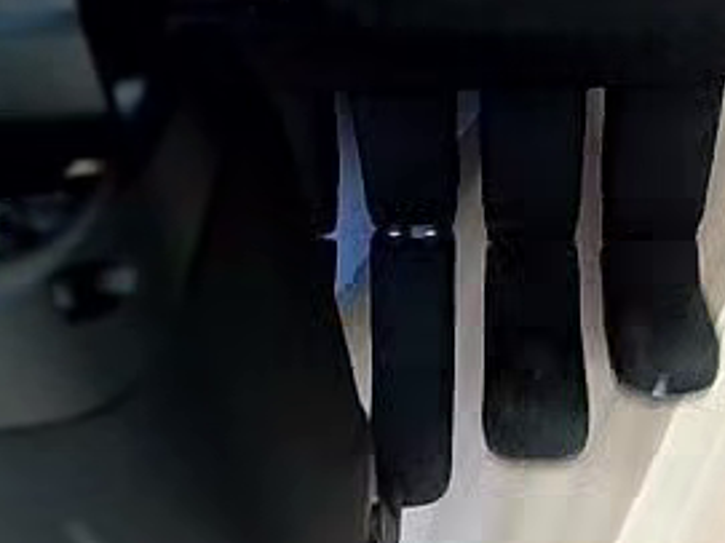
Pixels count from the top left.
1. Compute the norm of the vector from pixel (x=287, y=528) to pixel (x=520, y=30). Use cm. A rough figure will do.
5
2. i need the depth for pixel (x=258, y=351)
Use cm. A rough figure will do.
6
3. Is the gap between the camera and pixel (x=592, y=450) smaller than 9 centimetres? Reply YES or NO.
NO
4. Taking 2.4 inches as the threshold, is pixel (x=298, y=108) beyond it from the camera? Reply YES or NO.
YES
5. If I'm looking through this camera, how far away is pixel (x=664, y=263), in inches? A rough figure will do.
5
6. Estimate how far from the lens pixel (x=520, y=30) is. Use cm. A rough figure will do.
7
